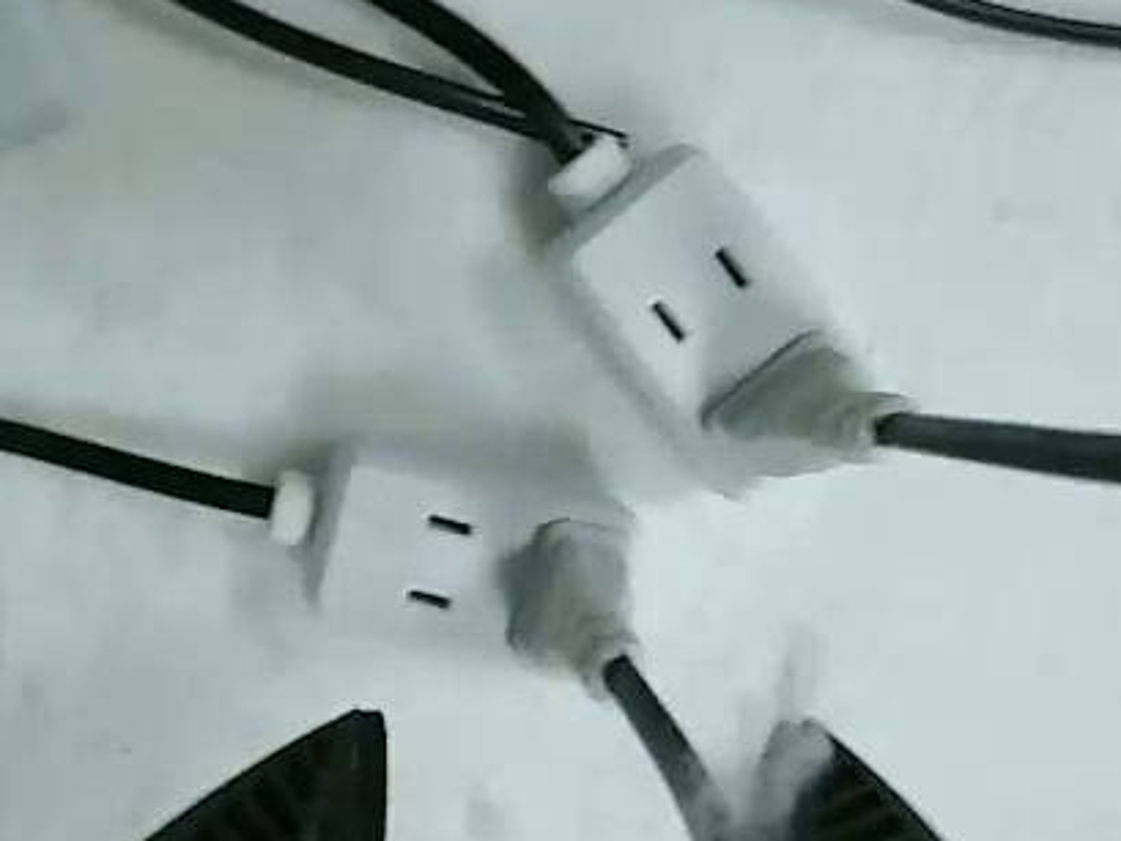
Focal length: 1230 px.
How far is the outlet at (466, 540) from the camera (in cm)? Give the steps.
Real size ≈ 2.8 cm
Edge pixels: (452, 641), (477, 473)
Size in pixels = √((477 - 452)² + (641 - 473)²) = 170 px
Depth = focal length × real size / size in pixels = 1230 × 2.8 / 170 = 20.3 cm
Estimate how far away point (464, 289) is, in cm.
19.5
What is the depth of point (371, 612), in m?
0.199
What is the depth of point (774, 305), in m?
0.188
